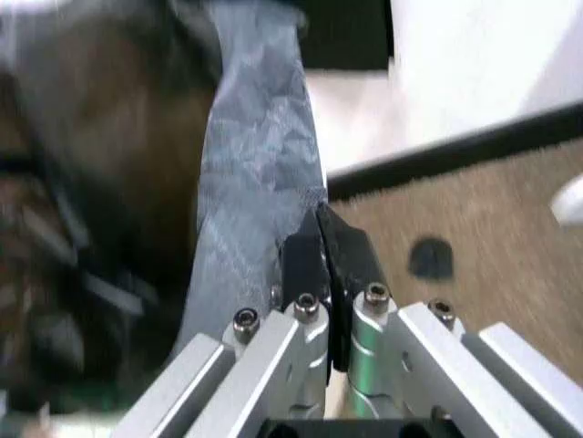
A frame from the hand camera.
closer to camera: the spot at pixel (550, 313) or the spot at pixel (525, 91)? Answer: The spot at pixel (550, 313)
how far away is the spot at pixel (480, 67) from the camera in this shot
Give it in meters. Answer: About 0.404 m
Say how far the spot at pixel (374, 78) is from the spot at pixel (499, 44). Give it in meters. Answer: About 0.161 m
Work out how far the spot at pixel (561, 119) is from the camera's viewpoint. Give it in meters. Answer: About 0.442 m
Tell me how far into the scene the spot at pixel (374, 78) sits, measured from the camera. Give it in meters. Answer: About 0.414 m
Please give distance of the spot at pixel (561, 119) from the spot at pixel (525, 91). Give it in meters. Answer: About 0.076 m
